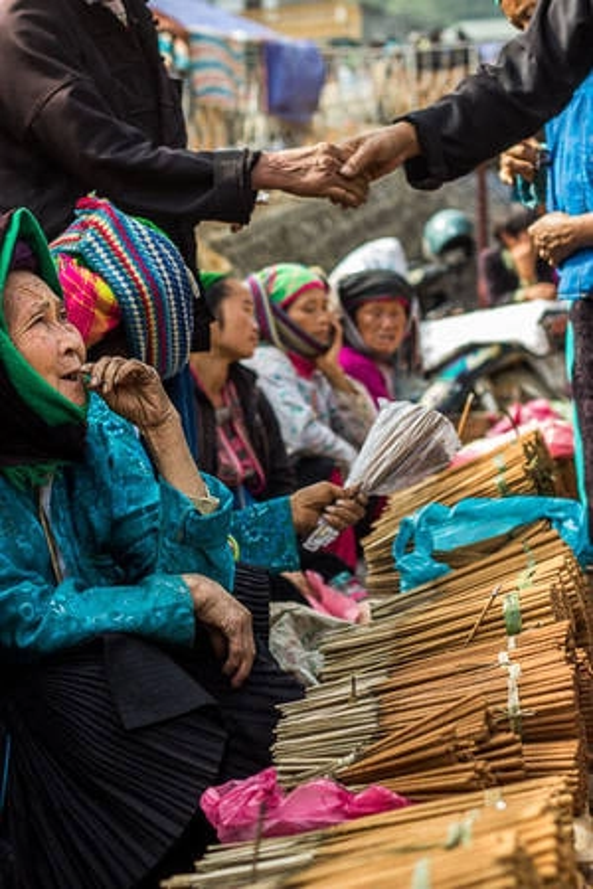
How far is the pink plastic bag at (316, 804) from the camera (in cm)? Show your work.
Edges: (207, 820), (401, 795)
True size ≈ 32.4 cm
Size in pixels = √((401 − 207)² + (820 − 795)²) = 196 px
Focal length ≈ 1510 px
Distance from the camera = focal length × true size / size in pixels = 1510 × 32.4 / 196 = 249.6 cm
